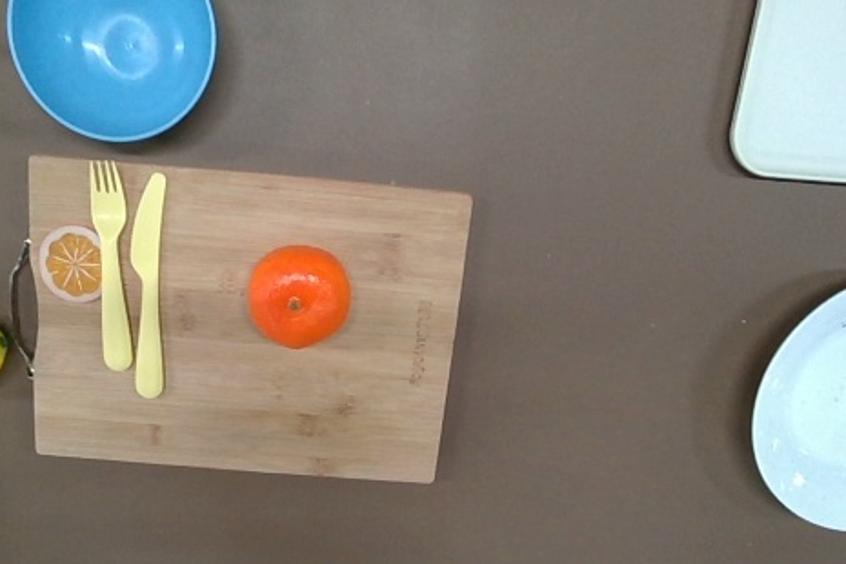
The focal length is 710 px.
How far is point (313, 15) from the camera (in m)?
0.51
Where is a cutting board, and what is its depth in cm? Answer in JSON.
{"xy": [348, 406], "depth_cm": 57.0}
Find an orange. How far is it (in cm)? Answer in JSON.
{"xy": [299, 286], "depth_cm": 48.3}
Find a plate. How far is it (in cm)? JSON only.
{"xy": [828, 433], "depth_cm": 59.5}
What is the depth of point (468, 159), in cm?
53.4
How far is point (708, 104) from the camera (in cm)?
52.8
